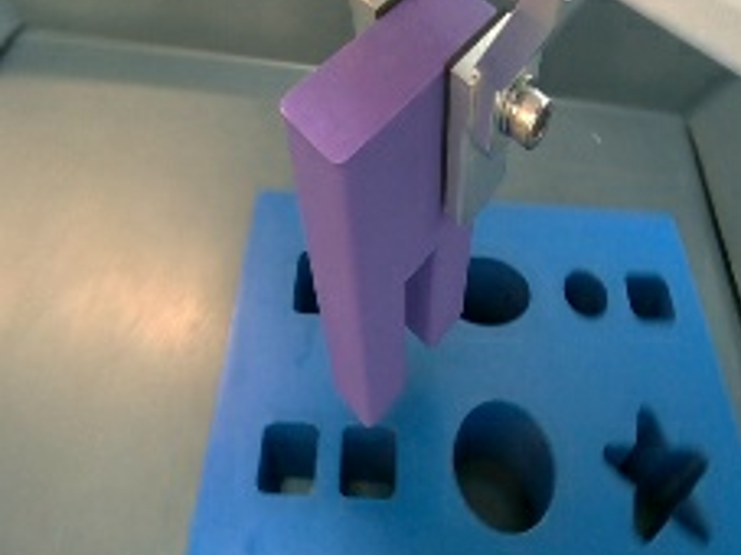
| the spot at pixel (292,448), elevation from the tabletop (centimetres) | 3.3 |
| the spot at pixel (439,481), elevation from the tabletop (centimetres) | 5.0 |
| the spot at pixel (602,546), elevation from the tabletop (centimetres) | 5.0 |
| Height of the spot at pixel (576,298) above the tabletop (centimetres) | 3.5 |
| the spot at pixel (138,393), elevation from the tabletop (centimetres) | 0.0 |
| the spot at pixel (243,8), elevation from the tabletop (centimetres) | 3.1 |
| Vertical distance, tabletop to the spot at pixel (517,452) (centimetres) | 2.4 |
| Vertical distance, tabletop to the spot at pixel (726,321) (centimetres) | 0.0 |
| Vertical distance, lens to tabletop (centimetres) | 25.3 |
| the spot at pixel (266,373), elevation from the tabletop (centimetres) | 5.0 |
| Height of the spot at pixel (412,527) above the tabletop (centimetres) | 5.0 |
